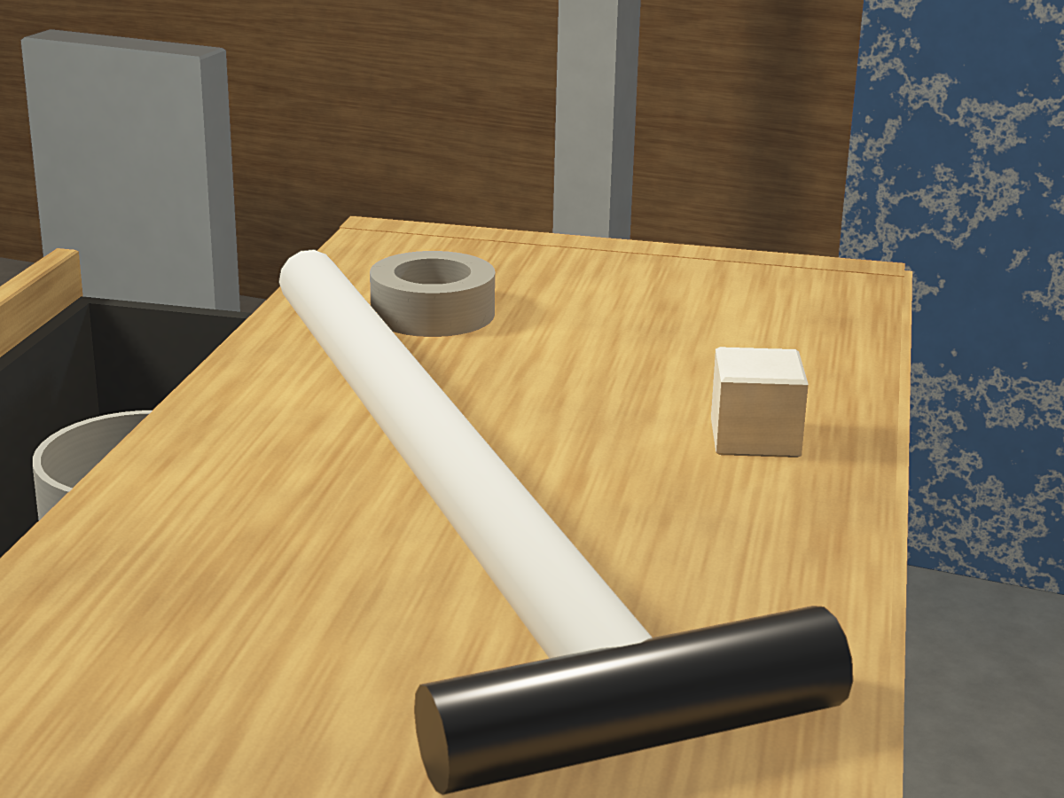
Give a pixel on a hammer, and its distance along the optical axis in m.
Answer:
(554, 597), 0.450 m

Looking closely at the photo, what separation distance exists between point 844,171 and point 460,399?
3150 mm

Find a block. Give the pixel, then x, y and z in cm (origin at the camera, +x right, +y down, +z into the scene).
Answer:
(759, 402), at (7.8, 0.1, 57.5)

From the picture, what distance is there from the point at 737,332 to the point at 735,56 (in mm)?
3059

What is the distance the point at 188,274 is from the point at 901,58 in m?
1.208

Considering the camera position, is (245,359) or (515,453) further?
(245,359)

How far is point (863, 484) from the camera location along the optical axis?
0.567m

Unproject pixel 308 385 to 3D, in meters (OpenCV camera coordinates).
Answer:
(-0.085, -0.005, 0.634)

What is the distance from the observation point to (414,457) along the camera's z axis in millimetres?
544

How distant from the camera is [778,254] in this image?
0.783 meters

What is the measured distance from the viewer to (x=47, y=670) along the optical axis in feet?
1.491

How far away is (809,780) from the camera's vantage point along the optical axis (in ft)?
1.366

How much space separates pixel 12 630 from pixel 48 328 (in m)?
0.352

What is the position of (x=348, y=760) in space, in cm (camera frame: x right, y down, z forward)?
(-4.6, 9.0, 42.0)

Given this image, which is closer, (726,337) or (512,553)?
(512,553)

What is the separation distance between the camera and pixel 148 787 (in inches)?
16.09

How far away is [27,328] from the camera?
788mm

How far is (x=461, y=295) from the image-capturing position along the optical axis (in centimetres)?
67.8

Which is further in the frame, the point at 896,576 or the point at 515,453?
the point at 515,453
